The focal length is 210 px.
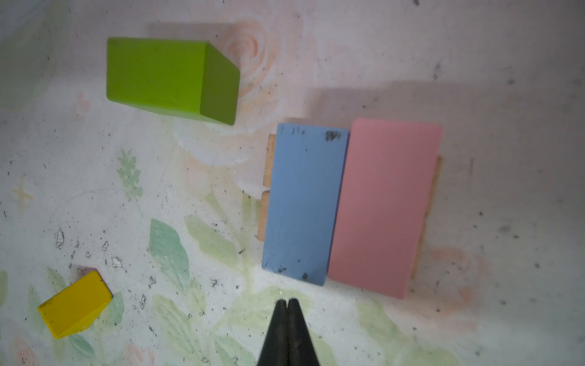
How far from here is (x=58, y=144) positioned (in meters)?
0.17

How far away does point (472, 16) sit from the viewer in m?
0.09

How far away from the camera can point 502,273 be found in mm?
91

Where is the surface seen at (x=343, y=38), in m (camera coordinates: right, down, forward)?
(0.027, -0.070, 0.099)

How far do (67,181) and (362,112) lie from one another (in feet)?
0.76

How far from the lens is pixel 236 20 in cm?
11.4

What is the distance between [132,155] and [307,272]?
5.69 inches

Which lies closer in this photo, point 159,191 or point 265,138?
point 265,138

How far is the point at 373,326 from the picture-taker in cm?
11.0

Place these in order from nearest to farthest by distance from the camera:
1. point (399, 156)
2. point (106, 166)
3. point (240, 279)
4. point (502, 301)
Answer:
point (399, 156) < point (502, 301) < point (240, 279) < point (106, 166)

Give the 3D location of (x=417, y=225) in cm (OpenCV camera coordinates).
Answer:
(4.6, 1.1, 7.2)

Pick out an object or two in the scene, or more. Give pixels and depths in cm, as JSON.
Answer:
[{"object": "green brick", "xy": [171, 78], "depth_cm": 9.5}, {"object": "light blue brick", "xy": [305, 203], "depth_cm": 8.3}, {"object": "pink brick", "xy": [383, 206], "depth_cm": 7.5}]

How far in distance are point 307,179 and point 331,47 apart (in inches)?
2.64

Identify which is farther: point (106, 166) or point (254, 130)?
point (106, 166)

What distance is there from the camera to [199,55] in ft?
0.29

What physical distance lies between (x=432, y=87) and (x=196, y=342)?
202 millimetres

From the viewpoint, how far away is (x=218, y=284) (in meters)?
0.14

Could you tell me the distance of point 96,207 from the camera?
0.16 meters
